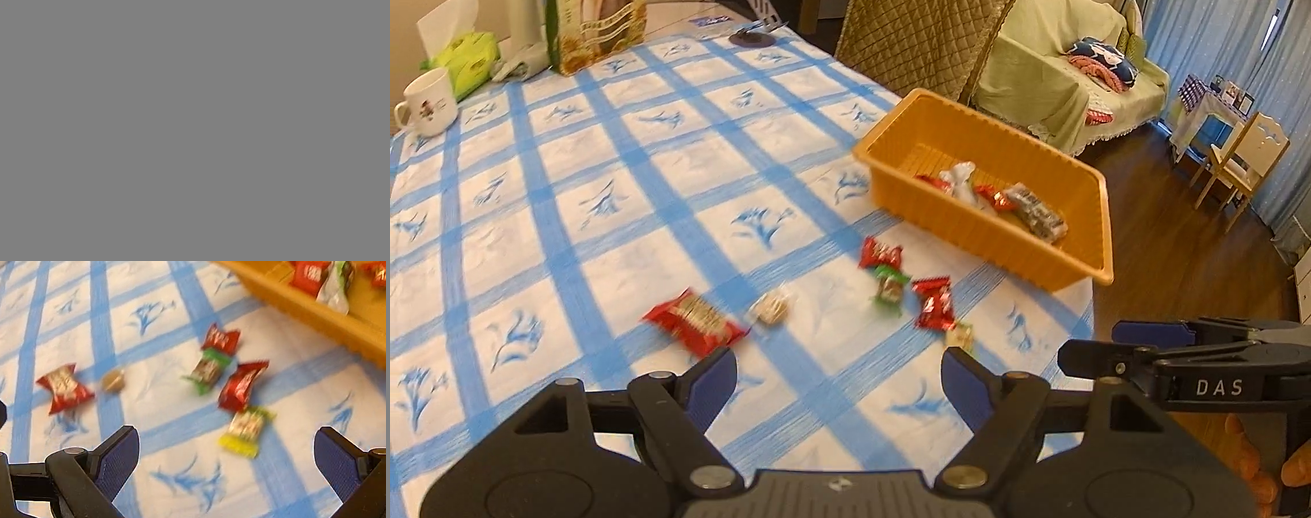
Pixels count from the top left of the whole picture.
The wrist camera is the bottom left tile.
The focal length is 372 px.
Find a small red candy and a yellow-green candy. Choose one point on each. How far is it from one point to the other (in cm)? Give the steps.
Small red candy: pixel (381, 273), depth ~ 33.6 cm
Yellow-green candy: pixel (246, 430), depth ~ 27.6 cm
Gap in the image plane ~ 19.2 cm
Depth gap = 33.6 - 27.6 = 6.0 cm
Distance = sqrt(gap in the image plane**2 + depth gap**2) = sqrt(19.2**2 + 6.0**2) = 20.1 cm
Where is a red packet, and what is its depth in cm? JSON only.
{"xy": [308, 272], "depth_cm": 35.6}
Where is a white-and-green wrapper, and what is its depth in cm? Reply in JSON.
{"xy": [337, 284], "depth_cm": 33.5}
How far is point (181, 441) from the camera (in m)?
0.30
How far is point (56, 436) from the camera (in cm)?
33.8
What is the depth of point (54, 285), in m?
0.56
